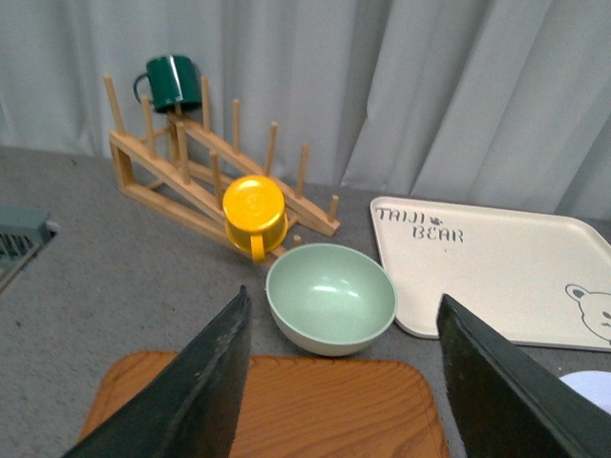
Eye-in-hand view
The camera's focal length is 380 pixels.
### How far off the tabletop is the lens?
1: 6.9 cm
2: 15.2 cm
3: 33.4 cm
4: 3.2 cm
3

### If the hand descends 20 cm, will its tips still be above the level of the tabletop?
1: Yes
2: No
1

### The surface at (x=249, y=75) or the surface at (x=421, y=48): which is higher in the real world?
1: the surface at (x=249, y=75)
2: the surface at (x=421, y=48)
2

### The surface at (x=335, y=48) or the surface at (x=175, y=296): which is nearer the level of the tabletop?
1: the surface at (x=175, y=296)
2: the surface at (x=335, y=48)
1

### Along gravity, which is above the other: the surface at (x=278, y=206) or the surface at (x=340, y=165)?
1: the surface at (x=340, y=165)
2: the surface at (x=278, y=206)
2

